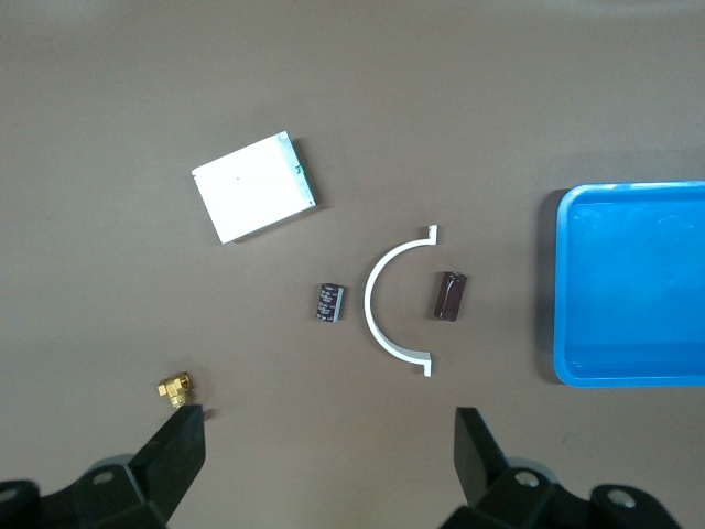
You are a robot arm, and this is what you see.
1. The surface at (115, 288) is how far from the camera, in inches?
About 23.3 inches from the camera.
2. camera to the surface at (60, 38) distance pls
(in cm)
It's 55.6 centimeters away.
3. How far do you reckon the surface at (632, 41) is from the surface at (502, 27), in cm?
Just about 16.6 centimeters.
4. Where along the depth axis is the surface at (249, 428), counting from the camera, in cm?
It's 60.9 centimeters away.
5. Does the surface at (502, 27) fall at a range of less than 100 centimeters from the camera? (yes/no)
Yes.
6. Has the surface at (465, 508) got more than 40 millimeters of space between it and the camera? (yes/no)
Yes.
